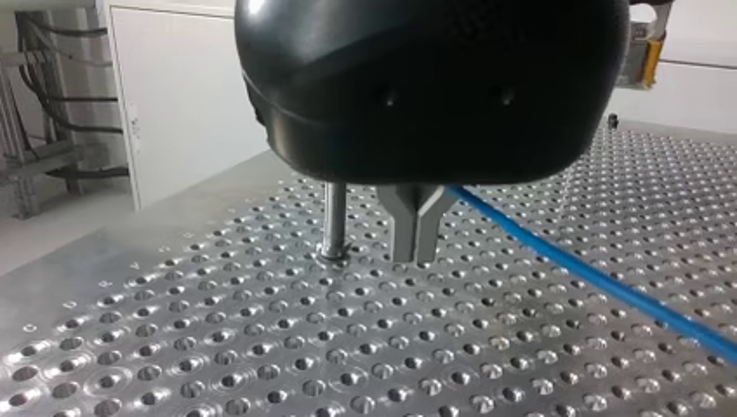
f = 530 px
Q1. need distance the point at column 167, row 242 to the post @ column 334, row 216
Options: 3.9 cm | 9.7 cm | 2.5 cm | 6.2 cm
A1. 9.7 cm

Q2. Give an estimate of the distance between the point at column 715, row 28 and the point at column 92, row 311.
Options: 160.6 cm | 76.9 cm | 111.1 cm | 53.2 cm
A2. 111.1 cm

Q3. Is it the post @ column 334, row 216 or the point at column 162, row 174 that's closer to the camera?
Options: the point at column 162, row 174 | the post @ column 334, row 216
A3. the post @ column 334, row 216

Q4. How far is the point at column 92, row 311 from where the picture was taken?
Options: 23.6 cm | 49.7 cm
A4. 23.6 cm

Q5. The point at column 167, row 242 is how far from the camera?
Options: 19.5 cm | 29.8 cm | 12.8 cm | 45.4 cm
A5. 29.8 cm

